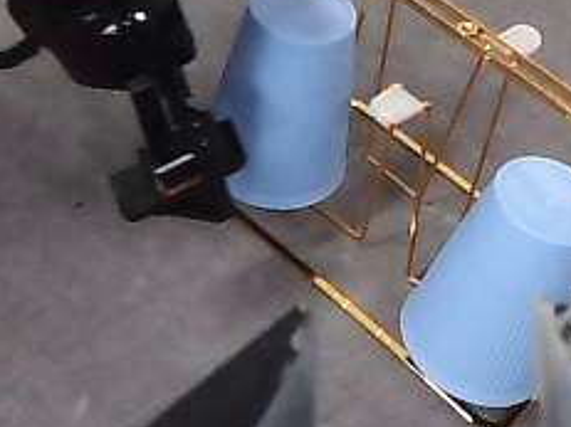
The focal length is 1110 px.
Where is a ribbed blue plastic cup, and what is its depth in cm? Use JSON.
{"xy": [522, 248], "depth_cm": 49.3}
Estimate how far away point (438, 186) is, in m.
0.695
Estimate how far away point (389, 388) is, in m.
0.587
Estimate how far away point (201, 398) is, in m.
0.103
